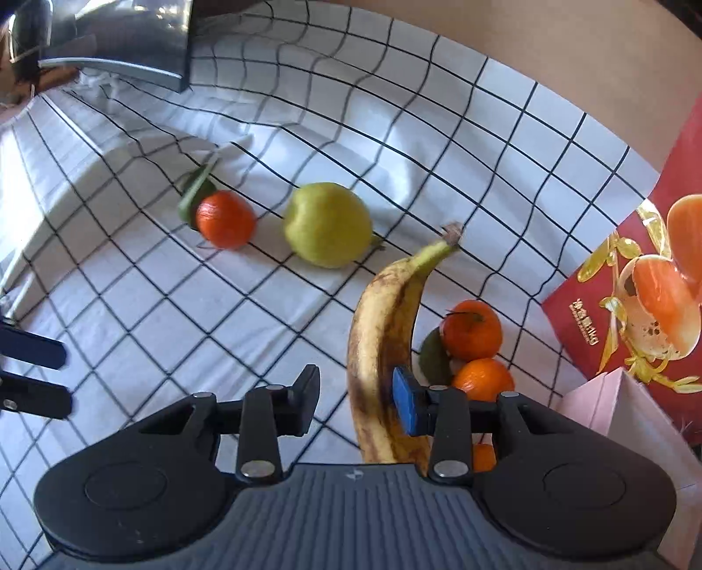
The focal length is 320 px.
please estimate depth for the surface at 166,260
1: 224 mm
2: 799 mm
3: 1508 mm
4: 423 mm
Answer: 1
How far from the surface at 166,260 is the surface at 435,65?
1: 547 mm
2: 282 mm
Answer: 2
does the surface at 314,299 exceed 400 mm in distance from the camera
1: Yes
2: No
Answer: 2
Camera-to-surface at 114,259 range?
1: 88 mm
2: 214 mm
3: 137 mm
4: 335 mm
Answer: 2
Estimate the true distance between the surface at 314,299 and the surface at 139,500.
1: 126 mm
2: 194 mm
3: 300 mm
Answer: 2
how far between the surface at 114,259 and the surface at 455,183
1: 287 mm
2: 178 mm
Answer: 1
Depth to the surface at 455,183, please.
1: 719 mm
2: 143 mm
3: 420 mm
4: 245 mm
Answer: 4
camera to the surface at 359,18 distance pls
1: 406 mm
2: 231 mm
3: 132 mm
Answer: 2
